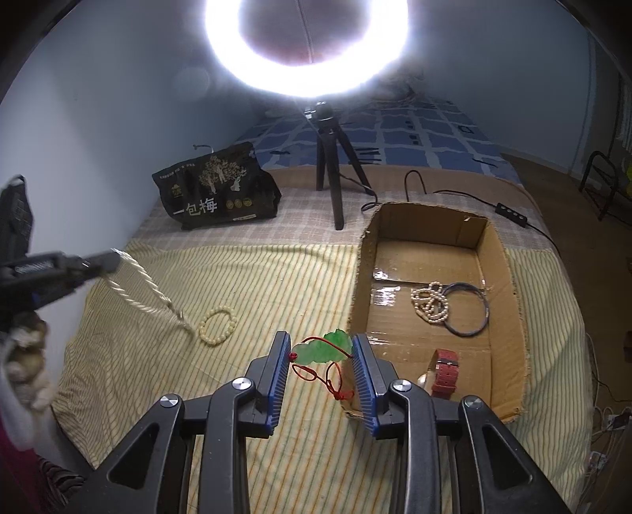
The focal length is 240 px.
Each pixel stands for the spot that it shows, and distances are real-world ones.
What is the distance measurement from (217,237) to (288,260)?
171mm

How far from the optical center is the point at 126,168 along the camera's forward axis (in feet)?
1.504

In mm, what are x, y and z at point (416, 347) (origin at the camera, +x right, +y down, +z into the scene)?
(109, 80, 245)

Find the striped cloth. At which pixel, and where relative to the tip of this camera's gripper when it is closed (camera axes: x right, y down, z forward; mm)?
[244, 276], offset (-113, -33, 228)

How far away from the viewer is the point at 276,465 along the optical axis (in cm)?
19.3

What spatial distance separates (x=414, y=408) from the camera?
0.219 feet

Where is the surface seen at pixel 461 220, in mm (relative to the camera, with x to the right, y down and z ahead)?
(198, -75, 290)

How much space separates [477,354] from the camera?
0.725 feet

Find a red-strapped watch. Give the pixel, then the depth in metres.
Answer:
(444, 372), 0.170 metres

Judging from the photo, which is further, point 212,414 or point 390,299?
point 390,299

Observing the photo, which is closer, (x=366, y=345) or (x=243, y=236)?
(x=366, y=345)

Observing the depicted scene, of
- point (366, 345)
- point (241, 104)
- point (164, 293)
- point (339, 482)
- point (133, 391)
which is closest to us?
point (366, 345)

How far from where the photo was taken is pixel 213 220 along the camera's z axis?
44.6cm

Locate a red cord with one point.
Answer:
(339, 395)

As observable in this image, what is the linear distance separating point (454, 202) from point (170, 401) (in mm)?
483

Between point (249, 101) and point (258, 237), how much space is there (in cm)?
93.2

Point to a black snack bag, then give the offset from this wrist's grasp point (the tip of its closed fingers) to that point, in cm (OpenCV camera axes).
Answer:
(218,189), offset (-18.5, -19.4, 27.3)

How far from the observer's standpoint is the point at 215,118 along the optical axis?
0.751 metres

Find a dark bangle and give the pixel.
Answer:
(468, 311)

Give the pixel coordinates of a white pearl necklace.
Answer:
(137, 284)

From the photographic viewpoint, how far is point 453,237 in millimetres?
313

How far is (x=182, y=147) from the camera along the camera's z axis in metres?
0.641

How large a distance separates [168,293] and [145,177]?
42.8cm
